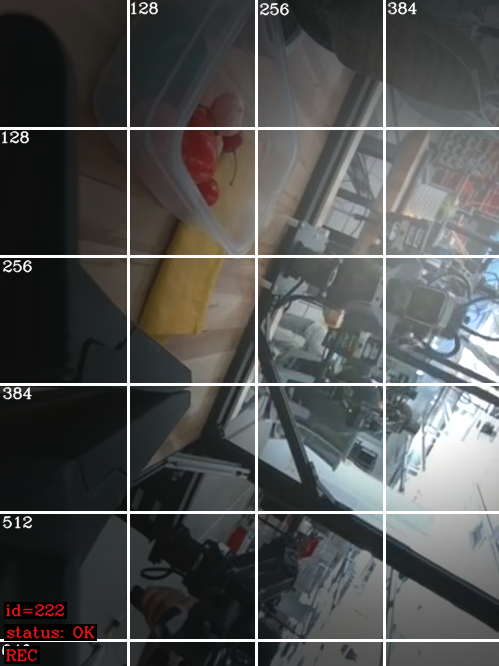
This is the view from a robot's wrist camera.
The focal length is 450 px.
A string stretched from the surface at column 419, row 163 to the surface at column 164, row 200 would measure 1.6 m.
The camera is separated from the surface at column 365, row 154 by 1.9 m.
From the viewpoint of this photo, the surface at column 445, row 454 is 4.1 m away.
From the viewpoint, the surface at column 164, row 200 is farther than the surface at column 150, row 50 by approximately 0.1 m.
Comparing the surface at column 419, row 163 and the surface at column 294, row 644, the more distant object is the surface at column 294, row 644.
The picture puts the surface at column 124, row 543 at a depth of 3.2 m.
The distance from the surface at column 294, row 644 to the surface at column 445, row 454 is 2.2 m.
